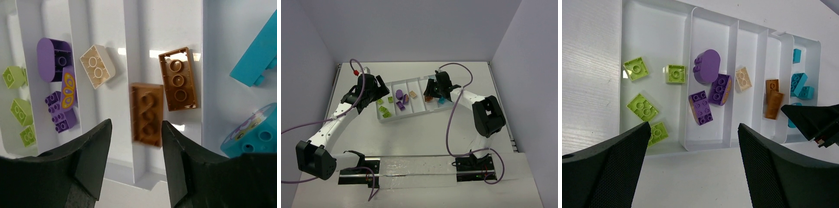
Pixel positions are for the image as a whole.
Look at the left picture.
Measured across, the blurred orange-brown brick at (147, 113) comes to 3.5 cm.
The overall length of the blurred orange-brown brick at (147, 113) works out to 6.5 cm.
